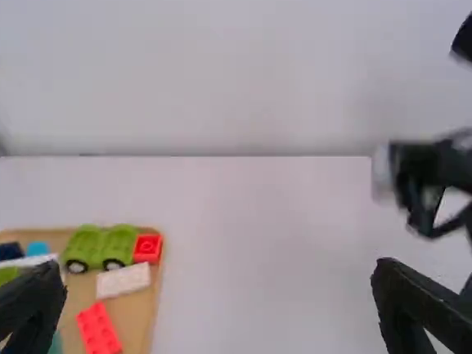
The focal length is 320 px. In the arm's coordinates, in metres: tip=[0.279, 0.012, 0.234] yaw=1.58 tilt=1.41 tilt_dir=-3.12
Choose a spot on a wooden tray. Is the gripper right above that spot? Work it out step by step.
Wooden tray: pixel (131, 311)
Going straight down, the gripper lands: below the image
Gap right in the image ≈ -0.120 m
Gap up in the image ≈ 0.142 m
Image right, in the arm's axes = (cos(yaw), sin(yaw)) = (cos(1.58), sin(1.58)) = (-0.009, 1.000)
Image up, in the arm's axes = (-sin(yaw), cos(yaw)) = (-1.000, -0.009)
Move = gap right × image right + gap up × image up = -0.120 × (-0.009, 1.000) + 0.142 × (-1.000, -0.009) = (-0.141, -0.121) m
Target = tip + move = (0.279, 0.012) + (-0.141, -0.121) = (0.138, -0.109) m
Length of the move = √((-0.141)² + (-0.121)²) = 0.186 m
Lined up (within 0.02 m)? 0.186 ≥ 0.02, so no
